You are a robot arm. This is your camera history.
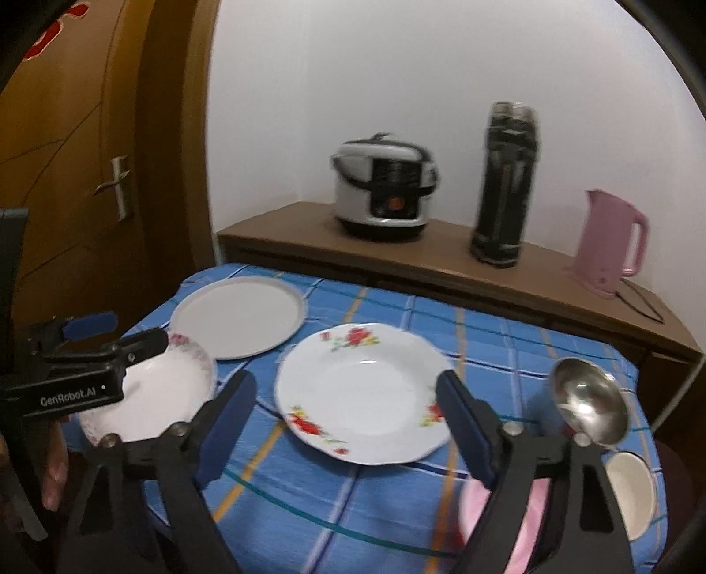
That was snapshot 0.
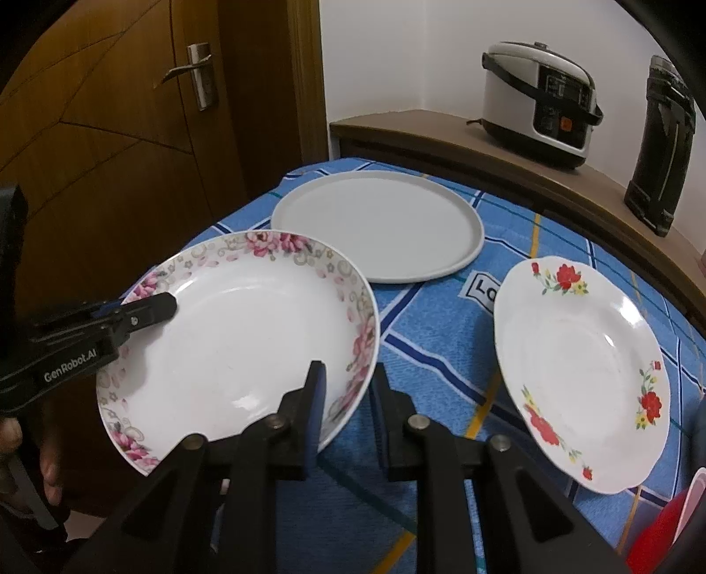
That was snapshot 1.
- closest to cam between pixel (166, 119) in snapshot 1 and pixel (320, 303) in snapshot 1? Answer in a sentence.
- Pixel (320, 303) in snapshot 1 is the nearer one.
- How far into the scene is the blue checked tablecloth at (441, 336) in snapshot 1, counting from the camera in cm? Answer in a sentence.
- It's about 15.5 centimetres away.
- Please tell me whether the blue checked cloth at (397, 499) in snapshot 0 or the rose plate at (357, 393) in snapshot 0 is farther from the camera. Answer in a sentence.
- The rose plate lies farther out.
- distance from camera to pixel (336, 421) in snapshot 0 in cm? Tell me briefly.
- Somewhere near 23.1 centimetres.
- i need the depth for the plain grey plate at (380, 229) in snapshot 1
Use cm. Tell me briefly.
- 23.3 centimetres, roughly.
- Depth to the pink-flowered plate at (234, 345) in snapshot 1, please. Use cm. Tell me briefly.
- 15.4 centimetres from the camera.
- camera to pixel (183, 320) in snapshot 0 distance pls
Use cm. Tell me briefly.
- Roughly 34.2 centimetres from the viewpoint.
